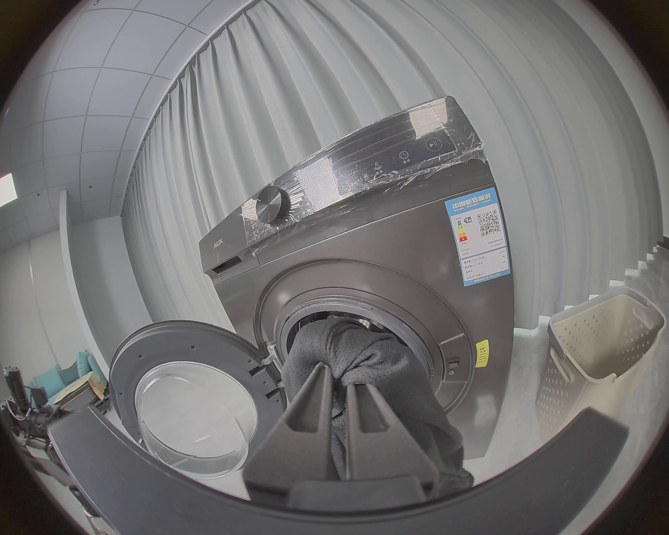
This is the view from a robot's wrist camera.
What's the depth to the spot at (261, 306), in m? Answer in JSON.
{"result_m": 0.366}

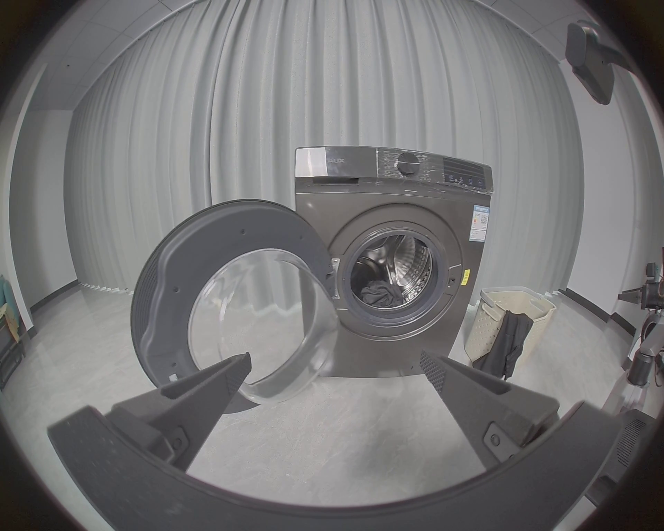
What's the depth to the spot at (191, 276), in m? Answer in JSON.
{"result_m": 0.212}

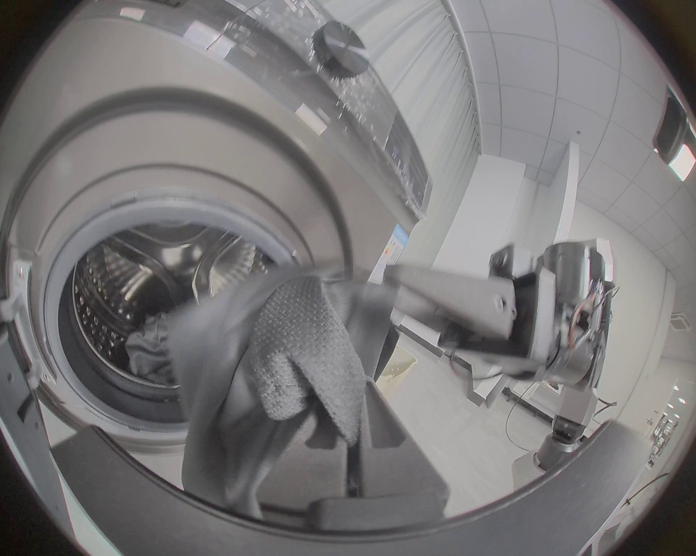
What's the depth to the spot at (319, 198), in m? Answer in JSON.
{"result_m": 0.187}

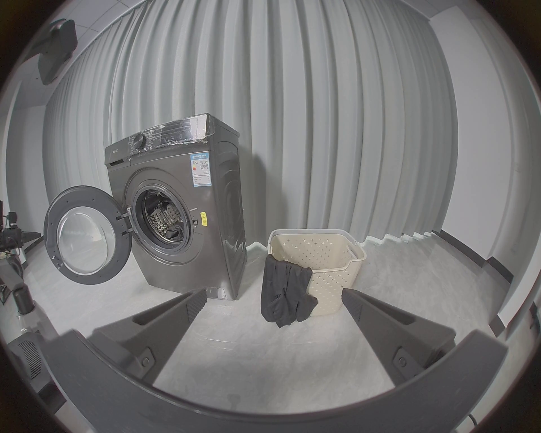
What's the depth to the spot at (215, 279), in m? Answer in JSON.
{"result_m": 0.633}

